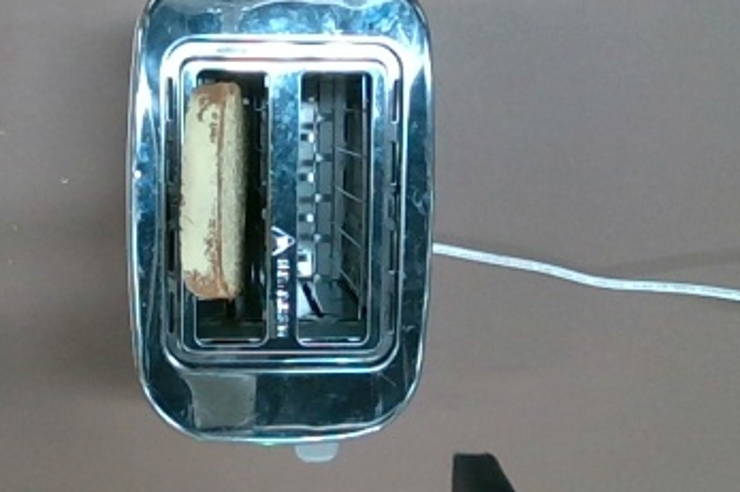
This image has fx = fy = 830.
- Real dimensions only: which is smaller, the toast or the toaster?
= toast
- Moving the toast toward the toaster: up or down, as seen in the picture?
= up
